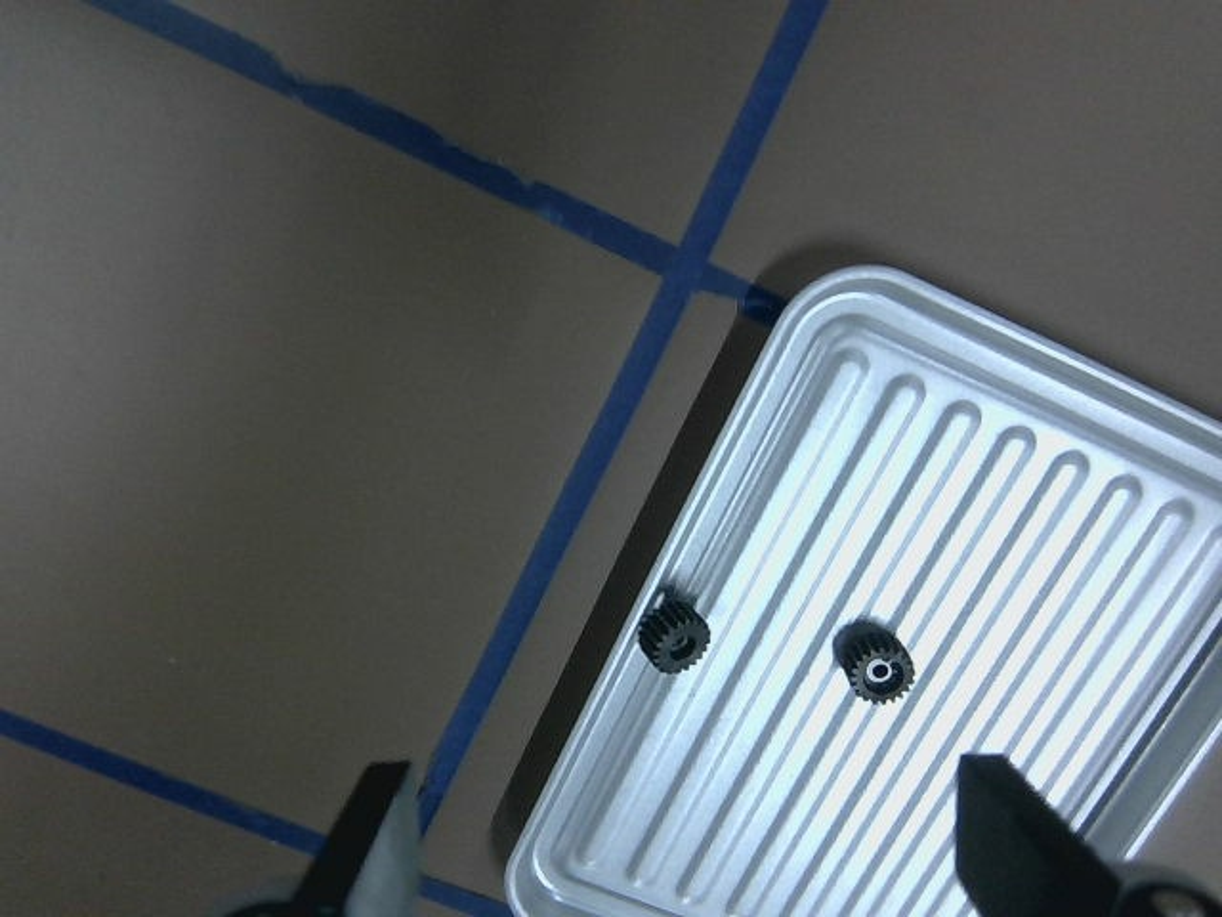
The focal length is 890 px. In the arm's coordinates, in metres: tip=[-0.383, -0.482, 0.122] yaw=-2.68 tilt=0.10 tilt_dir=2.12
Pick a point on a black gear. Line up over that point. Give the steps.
Black gear: pixel (673, 635)
Spot straight below the gripper: (647, 548)
Offset right in the image ≈ 0.007 m
Offset up in the image ≈ -0.022 m
Image right, in the arm's axes = (cos(yaw), sin(yaw)) = (cos(-2.68), sin(-2.68)) = (-0.895, -0.445)
Image up, in the arm's axes = (-sin(yaw), cos(yaw)) = (0.445, -0.895)
Move = offset right · image right + offset up · image up = 0.007 · (-0.895, -0.445) + (-0.022) · (0.445, -0.895) = (-0.016, 0.017) m
New position = tip + move = (-0.383, -0.482) + (-0.016, 0.017) = (-0.399, -0.465) m
Distance to move = √((-0.016)² + 0.017²) = 0.023 m
Lined up before the move (within 0.02 m)? 0.023 ≥ 0.02, so no
